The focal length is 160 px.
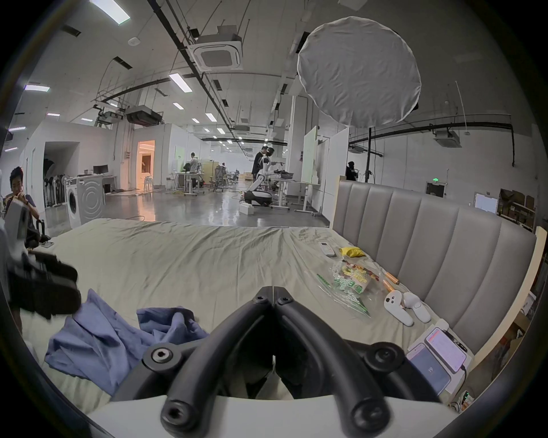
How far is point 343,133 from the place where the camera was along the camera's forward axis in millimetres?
2425

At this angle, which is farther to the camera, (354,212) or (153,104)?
(153,104)

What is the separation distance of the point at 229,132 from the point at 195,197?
4168 mm

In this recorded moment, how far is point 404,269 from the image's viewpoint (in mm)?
476

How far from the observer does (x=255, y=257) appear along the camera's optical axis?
65.5 centimetres

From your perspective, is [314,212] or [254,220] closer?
[254,220]

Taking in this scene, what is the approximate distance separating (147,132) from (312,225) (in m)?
7.873

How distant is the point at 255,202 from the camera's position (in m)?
4.103

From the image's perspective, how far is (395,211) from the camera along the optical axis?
55.1 cm

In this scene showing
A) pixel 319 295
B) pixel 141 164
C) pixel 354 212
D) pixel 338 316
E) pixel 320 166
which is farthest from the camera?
pixel 141 164

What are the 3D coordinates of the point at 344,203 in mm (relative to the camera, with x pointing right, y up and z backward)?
(439, 98, -957)

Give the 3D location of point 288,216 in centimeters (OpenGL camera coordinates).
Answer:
(31.2, 6.0, -348.8)

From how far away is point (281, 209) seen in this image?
4094 millimetres

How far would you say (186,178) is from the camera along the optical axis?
5.513 meters

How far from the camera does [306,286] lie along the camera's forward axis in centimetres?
49.5

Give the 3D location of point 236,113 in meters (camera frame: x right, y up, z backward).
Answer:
(-1.900, 5.334, -6.890)

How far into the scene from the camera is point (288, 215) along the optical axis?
11.443 ft

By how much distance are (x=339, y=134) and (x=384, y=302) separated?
3016 millimetres

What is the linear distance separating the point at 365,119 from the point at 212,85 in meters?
7.263

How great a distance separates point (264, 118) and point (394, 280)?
27.881 ft

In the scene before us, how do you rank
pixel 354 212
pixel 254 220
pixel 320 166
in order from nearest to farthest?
pixel 354 212, pixel 254 220, pixel 320 166

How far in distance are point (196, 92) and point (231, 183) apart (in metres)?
4.400

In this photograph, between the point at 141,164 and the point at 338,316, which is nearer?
the point at 338,316
